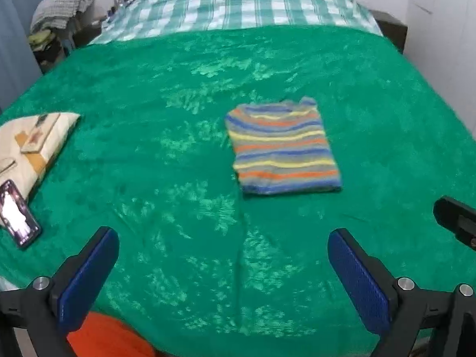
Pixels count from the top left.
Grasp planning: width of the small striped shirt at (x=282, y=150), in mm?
202 millimeters
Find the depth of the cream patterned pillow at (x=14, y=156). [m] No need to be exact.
0.51 meters
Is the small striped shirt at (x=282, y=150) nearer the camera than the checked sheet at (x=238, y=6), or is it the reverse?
The small striped shirt
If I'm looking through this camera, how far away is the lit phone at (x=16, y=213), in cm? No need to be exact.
42 centimeters
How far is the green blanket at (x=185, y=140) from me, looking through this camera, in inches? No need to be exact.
22 inches
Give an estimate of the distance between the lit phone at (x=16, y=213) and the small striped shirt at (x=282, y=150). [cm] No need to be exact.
61 centimeters
